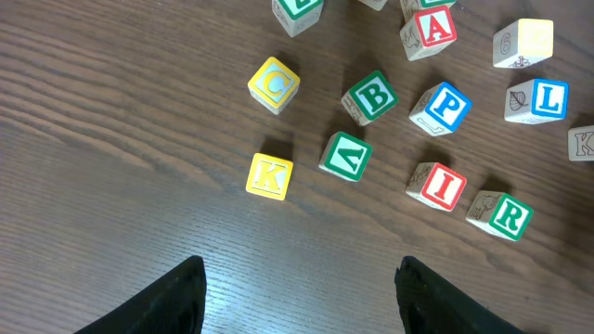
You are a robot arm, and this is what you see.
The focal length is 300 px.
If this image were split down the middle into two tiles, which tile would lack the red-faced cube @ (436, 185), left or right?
left
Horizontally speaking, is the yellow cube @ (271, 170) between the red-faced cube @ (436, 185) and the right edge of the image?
no
